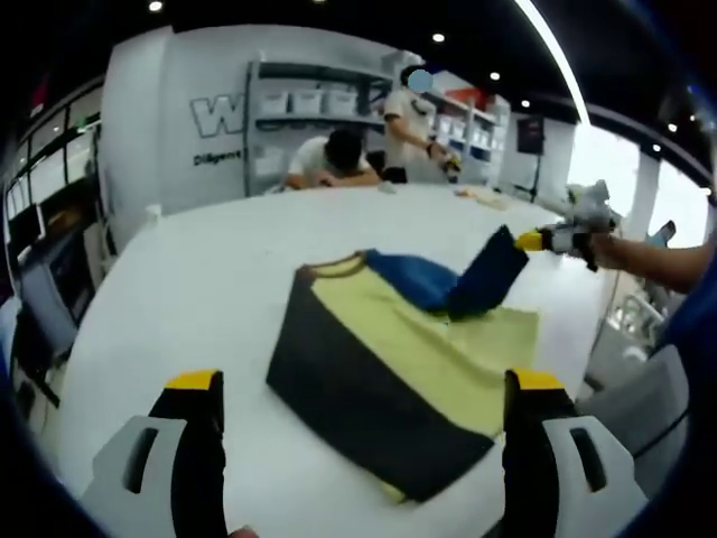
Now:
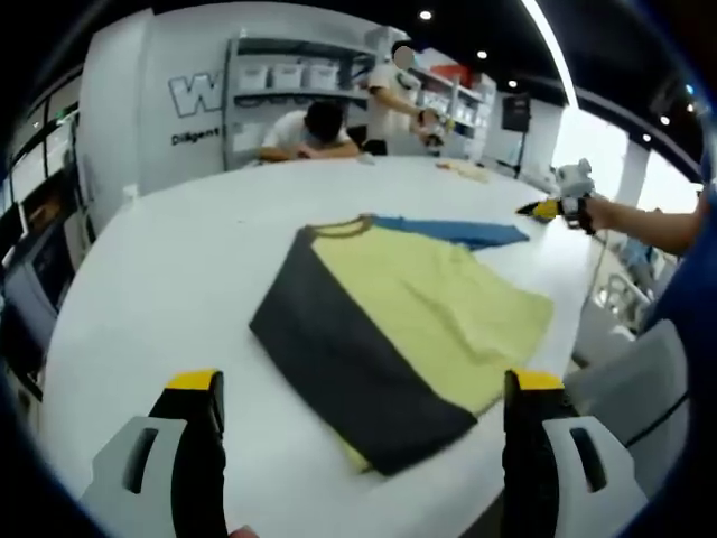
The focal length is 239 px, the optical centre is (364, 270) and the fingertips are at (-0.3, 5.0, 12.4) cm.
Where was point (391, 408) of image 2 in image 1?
[411, 435]
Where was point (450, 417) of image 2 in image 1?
[469, 442]
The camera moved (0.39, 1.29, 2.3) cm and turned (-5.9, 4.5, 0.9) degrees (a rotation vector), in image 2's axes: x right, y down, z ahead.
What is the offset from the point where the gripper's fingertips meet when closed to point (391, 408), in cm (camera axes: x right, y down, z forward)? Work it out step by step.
In image 1: (411, 435)
Lens distortion: too large to triangulate
Estimated depth: about 18.9 cm
Right of the camera: about 2.5 cm
Down from the camera: about 12.5 cm
From the fingertips = (right, down, depth) - fingertips = (2.5, 12.5, 18.9) - (-0.3, 5.0, 12.4) = (2.8, 7.5, 6.5) cm
Between the fingers? no
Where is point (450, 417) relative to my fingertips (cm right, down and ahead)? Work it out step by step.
In image 1: (469, 442)
Lens distortion: too large to triangulate
Estimated depth: about 17.8 cm
Right of the camera: about 7.9 cm
Down from the camera: about 13.5 cm
From the fingertips = (right, down, depth) - fingertips = (7.9, 13.5, 17.8) - (-0.3, 5.0, 12.4) = (8.2, 8.5, 5.4) cm
Between the fingers? no
